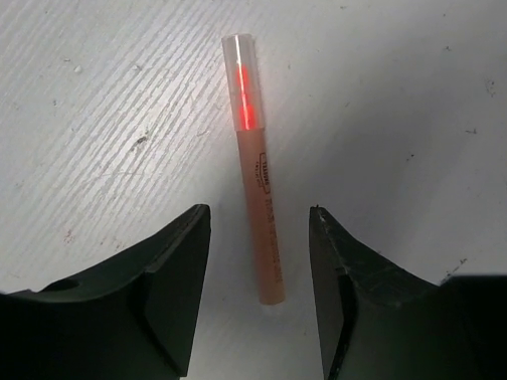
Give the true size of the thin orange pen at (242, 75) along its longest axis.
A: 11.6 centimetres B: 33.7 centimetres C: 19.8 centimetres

A: 11.6 centimetres

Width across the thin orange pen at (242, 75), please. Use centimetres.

1.1 centimetres.

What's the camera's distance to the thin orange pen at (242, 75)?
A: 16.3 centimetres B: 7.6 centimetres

A: 16.3 centimetres

